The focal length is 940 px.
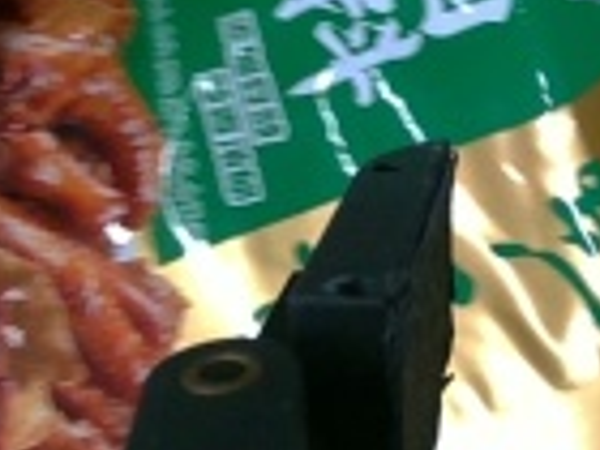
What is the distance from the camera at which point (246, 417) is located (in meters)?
0.068

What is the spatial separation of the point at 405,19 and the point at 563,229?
0.163 feet

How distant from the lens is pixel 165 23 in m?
0.194

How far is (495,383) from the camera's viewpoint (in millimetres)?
155

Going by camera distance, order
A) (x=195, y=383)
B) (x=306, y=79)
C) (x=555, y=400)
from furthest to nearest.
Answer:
(x=306, y=79) > (x=555, y=400) > (x=195, y=383)

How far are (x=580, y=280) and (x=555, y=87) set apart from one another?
34 millimetres

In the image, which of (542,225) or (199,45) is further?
(199,45)

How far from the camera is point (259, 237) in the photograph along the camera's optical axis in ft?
0.581

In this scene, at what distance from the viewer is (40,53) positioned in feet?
0.691

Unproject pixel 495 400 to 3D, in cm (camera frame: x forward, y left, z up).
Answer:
(15.5, -3.2, -2.9)

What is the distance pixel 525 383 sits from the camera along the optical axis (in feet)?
0.501

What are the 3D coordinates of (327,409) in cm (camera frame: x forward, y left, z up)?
(7.6, -0.3, -1.4)

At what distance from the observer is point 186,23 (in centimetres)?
19.1

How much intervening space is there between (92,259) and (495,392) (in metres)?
0.081

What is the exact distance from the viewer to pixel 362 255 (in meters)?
0.080

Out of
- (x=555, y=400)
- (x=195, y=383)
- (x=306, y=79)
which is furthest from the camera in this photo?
(x=306, y=79)

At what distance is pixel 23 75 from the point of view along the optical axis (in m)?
0.212

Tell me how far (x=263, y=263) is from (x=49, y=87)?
2.52 inches

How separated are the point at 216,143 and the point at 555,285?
70 millimetres

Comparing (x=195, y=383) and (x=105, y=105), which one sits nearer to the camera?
(x=195, y=383)

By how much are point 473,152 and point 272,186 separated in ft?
0.126

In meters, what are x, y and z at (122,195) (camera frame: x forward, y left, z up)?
(0.190, 0.032, 0.006)
